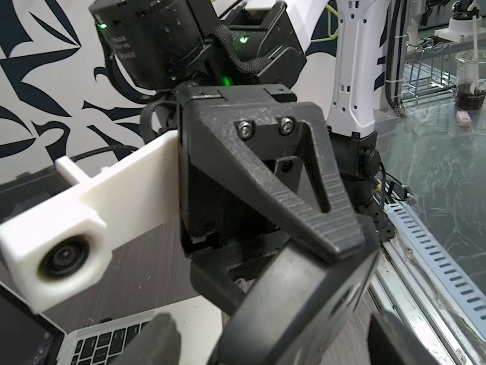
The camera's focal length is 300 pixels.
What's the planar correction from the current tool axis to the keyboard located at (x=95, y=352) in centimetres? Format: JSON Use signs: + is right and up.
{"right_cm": -22.5, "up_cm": -30.1}
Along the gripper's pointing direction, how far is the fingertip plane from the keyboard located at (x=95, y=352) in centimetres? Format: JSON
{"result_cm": 18.3}
